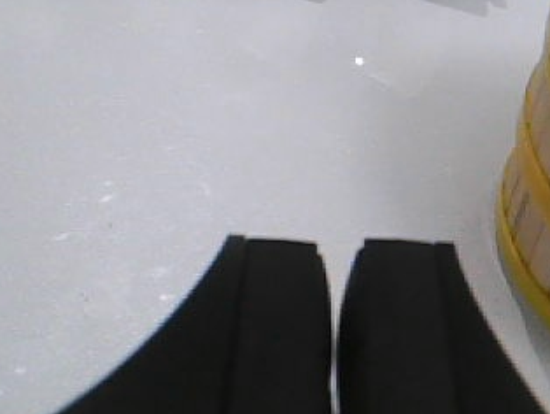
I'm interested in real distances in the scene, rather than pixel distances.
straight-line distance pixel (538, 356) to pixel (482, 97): 7.6 inches
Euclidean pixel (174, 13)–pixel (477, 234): 10.3 inches
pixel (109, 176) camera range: 18.5 inches
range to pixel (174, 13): 22.9 inches
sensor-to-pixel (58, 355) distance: 15.5 inches
